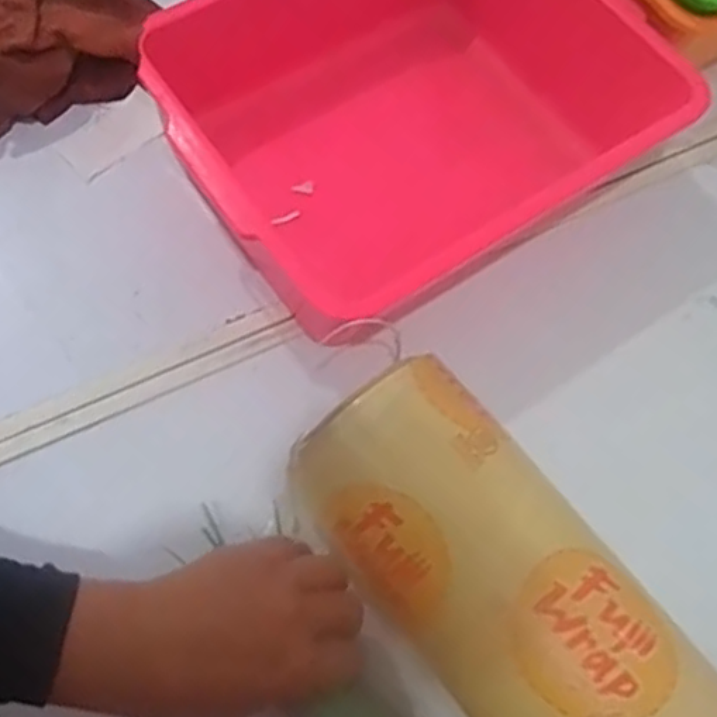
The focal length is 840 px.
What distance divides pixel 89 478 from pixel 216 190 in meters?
0.185

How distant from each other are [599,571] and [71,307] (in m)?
0.336

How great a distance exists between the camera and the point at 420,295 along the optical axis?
0.552 metres

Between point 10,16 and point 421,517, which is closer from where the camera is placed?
point 421,517

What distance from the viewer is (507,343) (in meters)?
0.550

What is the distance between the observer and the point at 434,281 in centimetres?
56.2

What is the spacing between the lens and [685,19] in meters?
0.551

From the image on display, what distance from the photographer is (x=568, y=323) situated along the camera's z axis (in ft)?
1.843

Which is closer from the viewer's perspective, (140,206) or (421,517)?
(421,517)

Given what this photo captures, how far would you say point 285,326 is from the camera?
1.753ft

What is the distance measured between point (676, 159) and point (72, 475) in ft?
1.554

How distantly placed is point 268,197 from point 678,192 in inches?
11.35

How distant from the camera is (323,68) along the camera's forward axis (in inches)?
23.34

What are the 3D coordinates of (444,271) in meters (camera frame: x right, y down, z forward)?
(0.055, -0.060, 0.567)

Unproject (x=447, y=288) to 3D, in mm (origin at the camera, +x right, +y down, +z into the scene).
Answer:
(56, -48, 561)

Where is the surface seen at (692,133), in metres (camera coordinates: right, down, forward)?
(0.241, -0.168, 0.640)

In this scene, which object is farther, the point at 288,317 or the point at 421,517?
the point at 288,317

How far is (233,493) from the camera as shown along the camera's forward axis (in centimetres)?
49.3

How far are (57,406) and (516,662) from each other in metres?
0.286

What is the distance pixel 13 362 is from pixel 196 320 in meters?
0.116

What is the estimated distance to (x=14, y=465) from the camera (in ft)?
1.554
